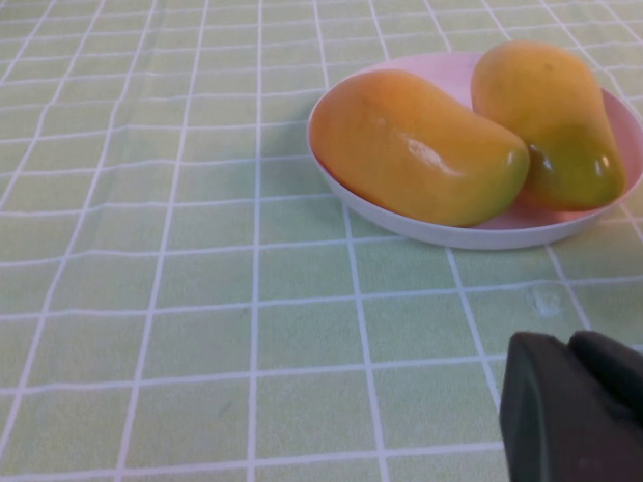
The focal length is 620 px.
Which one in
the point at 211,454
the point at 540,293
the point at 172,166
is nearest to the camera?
the point at 211,454

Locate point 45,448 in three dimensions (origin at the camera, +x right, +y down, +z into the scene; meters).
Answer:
(-0.106, 0.080, 0.241)

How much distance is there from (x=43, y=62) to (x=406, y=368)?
0.400 metres

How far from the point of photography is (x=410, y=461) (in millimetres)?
229

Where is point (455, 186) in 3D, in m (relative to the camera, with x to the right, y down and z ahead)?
(0.060, -0.025, 0.282)

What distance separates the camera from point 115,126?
0.419 metres

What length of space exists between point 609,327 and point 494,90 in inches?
5.20

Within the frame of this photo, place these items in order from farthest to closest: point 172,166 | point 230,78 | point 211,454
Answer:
point 230,78 > point 172,166 > point 211,454

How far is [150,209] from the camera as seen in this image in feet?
1.148

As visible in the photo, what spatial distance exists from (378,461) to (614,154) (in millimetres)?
181

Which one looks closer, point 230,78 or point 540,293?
point 540,293

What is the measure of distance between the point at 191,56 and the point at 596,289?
0.350m

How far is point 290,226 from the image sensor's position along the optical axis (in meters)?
0.333

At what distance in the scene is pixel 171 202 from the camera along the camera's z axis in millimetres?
354

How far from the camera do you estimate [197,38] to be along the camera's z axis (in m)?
0.520

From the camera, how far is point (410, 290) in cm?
29.3

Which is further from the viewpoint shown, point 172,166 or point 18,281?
point 172,166

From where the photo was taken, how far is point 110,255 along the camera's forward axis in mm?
322

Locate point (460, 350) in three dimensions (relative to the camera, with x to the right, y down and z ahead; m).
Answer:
(0.059, 0.047, 0.265)

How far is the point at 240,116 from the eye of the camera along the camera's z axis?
422mm

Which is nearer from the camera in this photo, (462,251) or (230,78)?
(462,251)

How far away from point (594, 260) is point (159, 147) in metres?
0.261

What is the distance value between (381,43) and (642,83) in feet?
0.622
